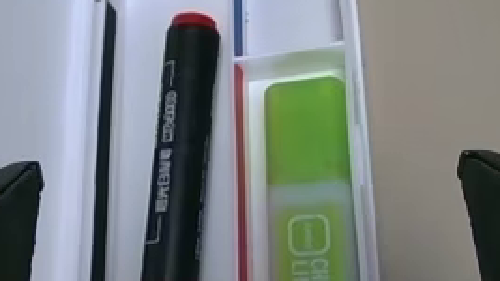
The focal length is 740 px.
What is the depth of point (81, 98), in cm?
25.9
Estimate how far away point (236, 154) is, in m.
0.246
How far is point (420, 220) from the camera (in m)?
0.225
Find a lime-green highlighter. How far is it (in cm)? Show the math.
Position in the image: (311, 199)
Opposite edges: (273, 273), (357, 269)
Apparent size = √((357 - 273)² + (273 - 269)²) = 84 px
Real size ≈ 2.6 cm
Depth = focal length · real size / apparent size = 740 · 2.6 / 84 = 22.9 cm
